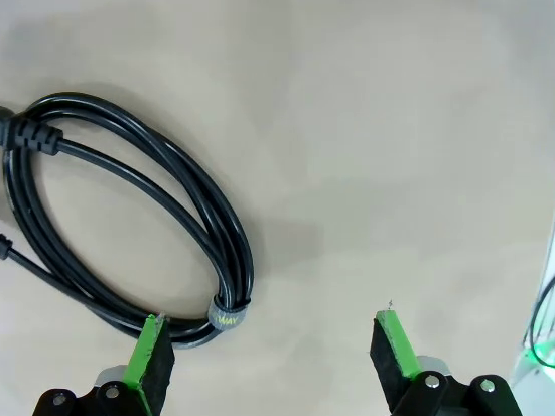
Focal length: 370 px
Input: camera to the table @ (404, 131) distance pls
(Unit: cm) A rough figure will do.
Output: 17
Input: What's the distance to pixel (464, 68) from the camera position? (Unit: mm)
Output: 161
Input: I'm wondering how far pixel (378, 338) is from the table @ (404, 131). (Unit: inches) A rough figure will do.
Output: 4
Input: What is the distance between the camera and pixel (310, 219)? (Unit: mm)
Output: 182
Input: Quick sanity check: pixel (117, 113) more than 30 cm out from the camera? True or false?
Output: False.
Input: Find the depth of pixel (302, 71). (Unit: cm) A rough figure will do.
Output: 16
